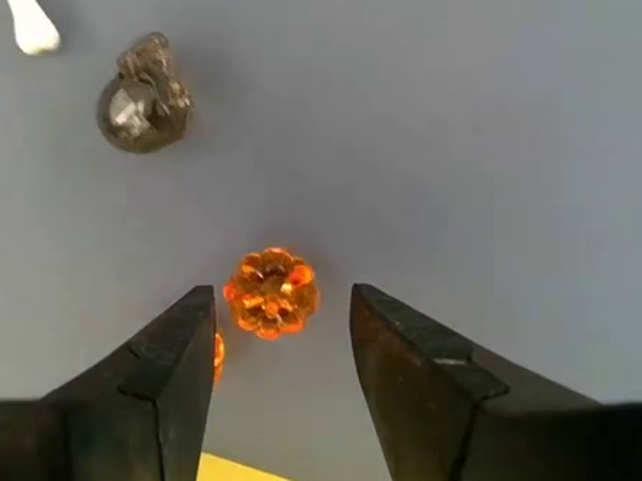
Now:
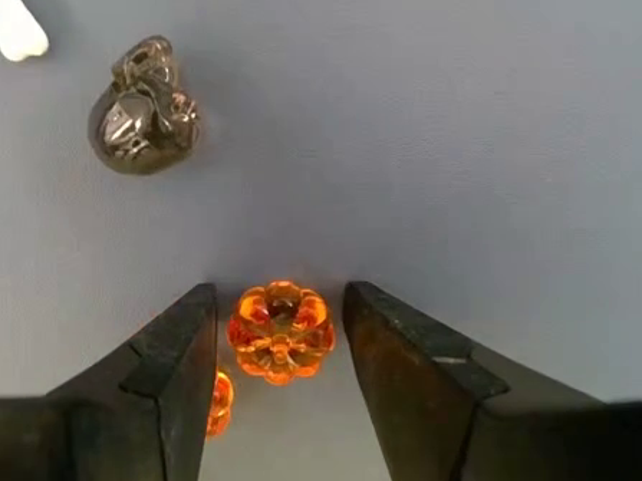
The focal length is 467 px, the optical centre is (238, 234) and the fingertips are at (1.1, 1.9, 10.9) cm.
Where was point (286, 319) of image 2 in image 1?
[278, 281]
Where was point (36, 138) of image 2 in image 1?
[51, 119]
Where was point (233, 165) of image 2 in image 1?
[219, 143]
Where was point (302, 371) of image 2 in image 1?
[289, 327]
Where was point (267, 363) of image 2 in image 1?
[259, 320]
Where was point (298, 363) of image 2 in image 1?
[285, 322]
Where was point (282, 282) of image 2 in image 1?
[275, 248]
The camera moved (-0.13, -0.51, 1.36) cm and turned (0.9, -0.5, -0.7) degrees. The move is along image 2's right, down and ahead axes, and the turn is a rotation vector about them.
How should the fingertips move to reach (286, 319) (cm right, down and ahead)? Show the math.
In image 1: (278, 281)
Lens distortion: small
Corrected for the turn = (278, 281) rotated by (-0.9, 0.5, 0.7) degrees = (282, 289)
Disparity in y = 289 - 319 = -30 px
Pixels from centre = 289 - 234 = 55 px
Depth = (focal length × move down - pixels from centre × move ahead) / disparity = (467 × (-0.51) - 55 × 1.36) / (-30) = (-238.17 - 74.8) / (-30) = -312.97 / (-30) = 10.4 cm
Right of the camera = (x - centre x) × depth / focal length = (286 - 238) × 10.4 / 467 = 1.1 cm
Down from the camera = (y - centre y) × depth / focal length = (319 - 234) × 10.4 / 467 = 1.9 cm
Offset = (right, down, depth) - fingertips = (1.1, 1.9, 10.4) - (1.1, 1.9, 10.9) = (0.0, 0.0, -0.5) cm
Is that point where the fingertips would close? yes
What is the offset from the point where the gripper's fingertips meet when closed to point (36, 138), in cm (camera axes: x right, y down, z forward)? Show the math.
In image 1: (51, 119)
Lens distortion: small
Corrected for the turn = (51, 119) rotated by (-0.9, 0.5, 0.7) degrees = (58, 125)
Disparity in x = 58 - 36 = 22 px
Pixels from centre = 58 - 238 = -180 px
Depth = (focal length × move right - pixels from centre × move ahead) / disparity = (467 × (-0.13) - (-180) × 1.36) / 22 = (-60.71 - (-244.8)) / 22 = 184.09 / 22 = 8.4 cm
Right of the camera = (x - centre x) × depth / focal length = (36 - 238) × 8.4 / 467 = -3.6 cm
Down from the camera = (y - centre y) × depth / focal length = (138 - 234) × 8.4 / 467 = -1.7 cm
Offset = (right, down, depth) - fingertips = (-3.6, -1.7, 8.4) - (1.1, 1.9, 10.9) = (-4.7, -3.6, -2.5) cm
Is that point where the fingertips would close? no
